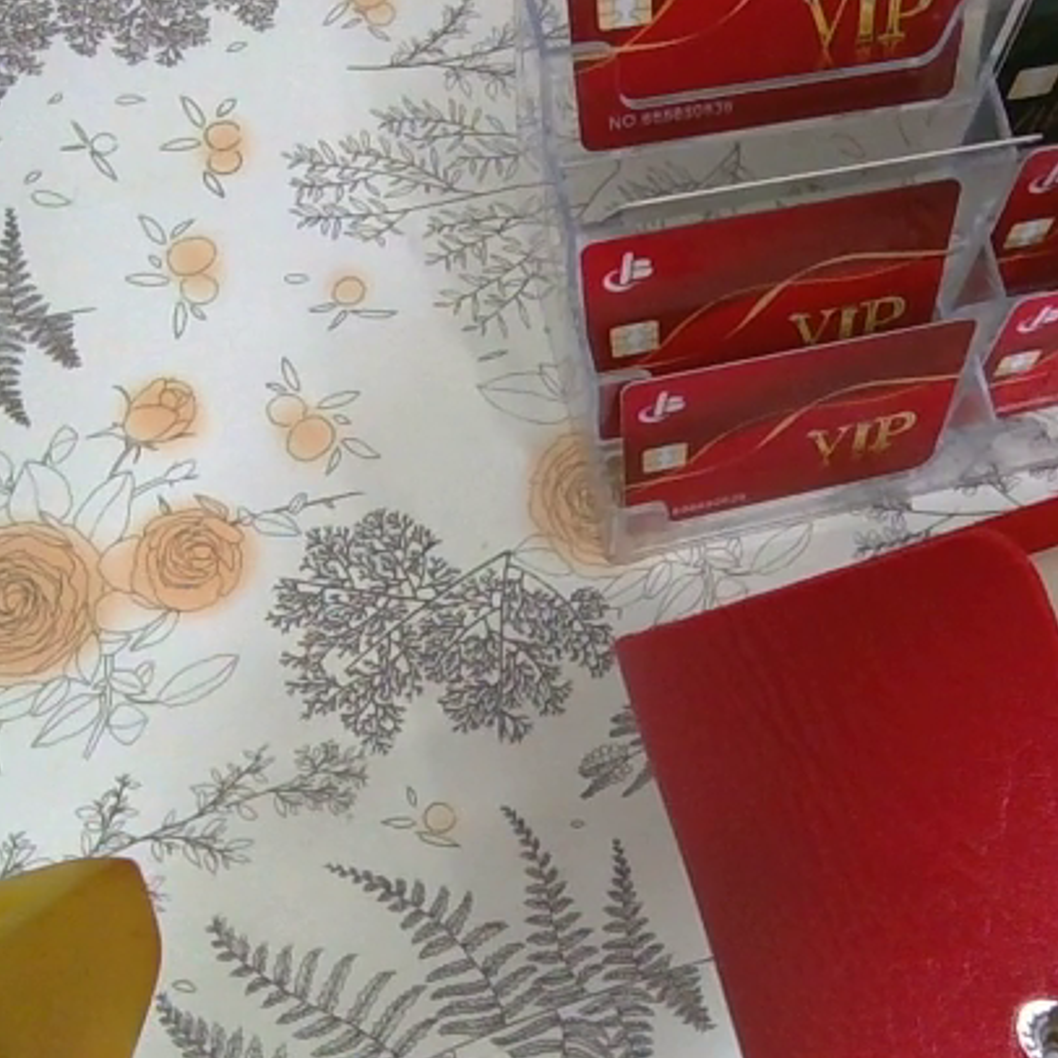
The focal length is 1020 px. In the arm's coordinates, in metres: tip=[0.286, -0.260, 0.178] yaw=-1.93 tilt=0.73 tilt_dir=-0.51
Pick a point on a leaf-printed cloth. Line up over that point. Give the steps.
Leaf-printed cloth: at (204, 571)
Spot straight below the gripper: (570, 840)
Gap right in the image ≈ -0.092 m
Gap up in the image ≈ 0.066 m
Image right, in the arm's axes = (cos(yaw), sin(yaw)) = (cos(-1.93), sin(-1.93)) = (-0.352, -0.936)
Image up, in the arm's axes = (-sin(yaw), cos(yaw)) = (0.936, -0.352)
Move = gap right × image right + gap up × image up = -0.092 × (-0.352, -0.936) + 0.066 × (0.936, -0.352) = (0.094, 0.063) m
Target = tip + move = (0.286, -0.260) + (0.094, 0.063) = (0.380, -0.197) m
Length of the move = √(0.094² + 0.063²) = 0.113 m
Lined up before moving (within 0.02 m)? 0.113 ≥ 0.02, so no
